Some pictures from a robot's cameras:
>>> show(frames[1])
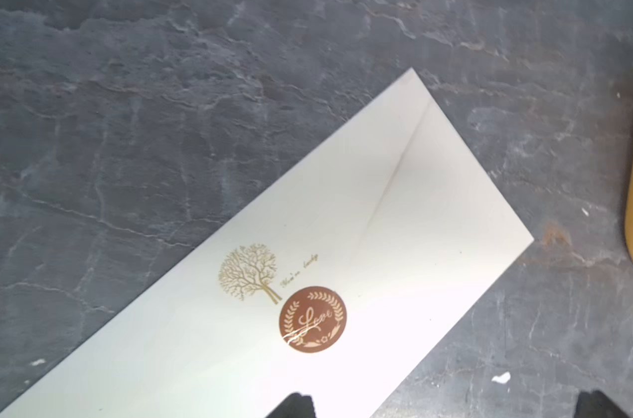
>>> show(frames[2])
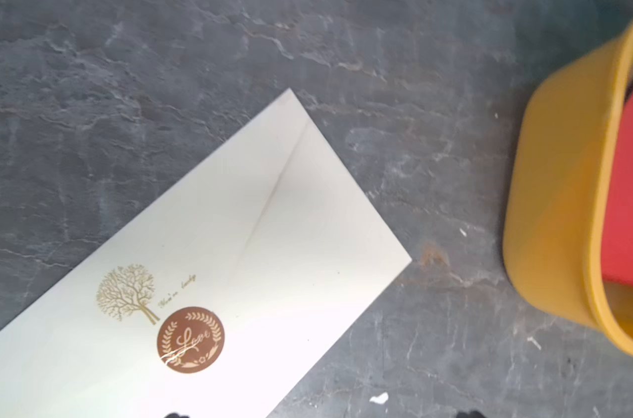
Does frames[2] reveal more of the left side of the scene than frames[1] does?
No.
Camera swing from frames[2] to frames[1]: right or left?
Left.
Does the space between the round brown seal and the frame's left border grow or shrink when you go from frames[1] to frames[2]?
Shrink.
